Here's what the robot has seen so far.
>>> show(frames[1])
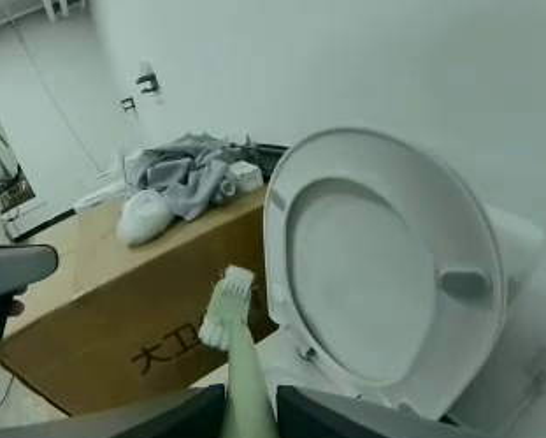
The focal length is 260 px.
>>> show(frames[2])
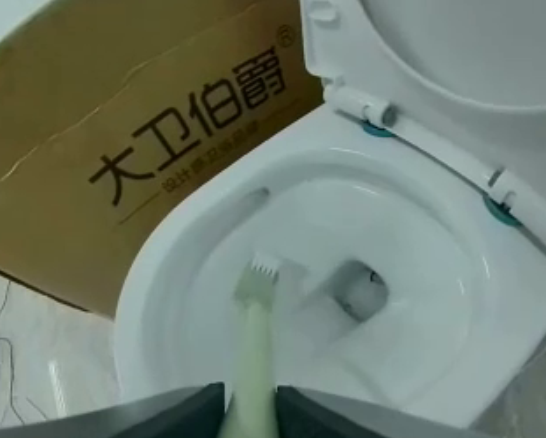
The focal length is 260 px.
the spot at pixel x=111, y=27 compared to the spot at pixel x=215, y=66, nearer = The spot at pixel x=111, y=27.
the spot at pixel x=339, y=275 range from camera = 0.413 m.
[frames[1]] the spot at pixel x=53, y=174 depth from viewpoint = 2.578 m.
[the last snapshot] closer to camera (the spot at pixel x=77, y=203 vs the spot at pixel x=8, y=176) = The spot at pixel x=8, y=176.
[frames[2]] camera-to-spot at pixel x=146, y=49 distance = 0.279 m.
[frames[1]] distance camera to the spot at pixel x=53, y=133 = 2.455 m.
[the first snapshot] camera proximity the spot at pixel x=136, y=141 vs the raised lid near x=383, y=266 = The raised lid near x=383, y=266.
